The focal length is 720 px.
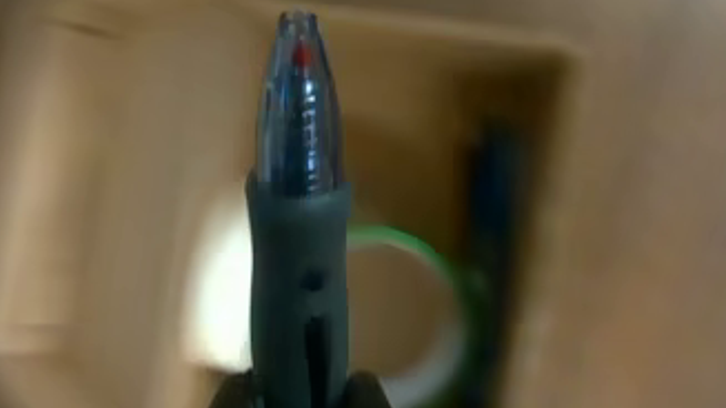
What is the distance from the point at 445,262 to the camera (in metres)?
0.383

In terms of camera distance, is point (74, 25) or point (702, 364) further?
point (74, 25)

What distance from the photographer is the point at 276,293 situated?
8.7 cm

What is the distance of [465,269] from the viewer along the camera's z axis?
383mm

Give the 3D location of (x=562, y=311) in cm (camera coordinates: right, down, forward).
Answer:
(10.1, 5.4, 38.0)

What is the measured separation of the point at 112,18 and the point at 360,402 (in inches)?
14.50

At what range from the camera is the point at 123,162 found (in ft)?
1.307

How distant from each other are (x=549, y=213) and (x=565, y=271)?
0.030 meters

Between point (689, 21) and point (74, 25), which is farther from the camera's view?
point (74, 25)

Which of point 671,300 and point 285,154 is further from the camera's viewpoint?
point 671,300

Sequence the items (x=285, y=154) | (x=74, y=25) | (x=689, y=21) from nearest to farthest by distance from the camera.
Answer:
(x=285, y=154)
(x=689, y=21)
(x=74, y=25)

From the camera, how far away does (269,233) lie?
8.5 centimetres

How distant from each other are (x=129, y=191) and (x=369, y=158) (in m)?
0.136

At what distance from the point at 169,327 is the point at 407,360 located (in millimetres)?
130

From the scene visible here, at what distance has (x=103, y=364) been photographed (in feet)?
1.314

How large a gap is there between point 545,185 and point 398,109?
0.279 feet

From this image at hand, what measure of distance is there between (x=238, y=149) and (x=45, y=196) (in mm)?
118

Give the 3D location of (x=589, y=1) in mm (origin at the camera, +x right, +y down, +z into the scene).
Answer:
(117, -106, 375)

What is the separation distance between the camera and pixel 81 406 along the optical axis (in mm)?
402

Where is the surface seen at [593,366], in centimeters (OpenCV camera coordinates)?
(11.6, 8.2, 37.9)

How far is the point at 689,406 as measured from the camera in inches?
14.76

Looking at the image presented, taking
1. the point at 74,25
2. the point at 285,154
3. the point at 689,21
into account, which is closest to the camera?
the point at 285,154

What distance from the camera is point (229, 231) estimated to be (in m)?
0.391
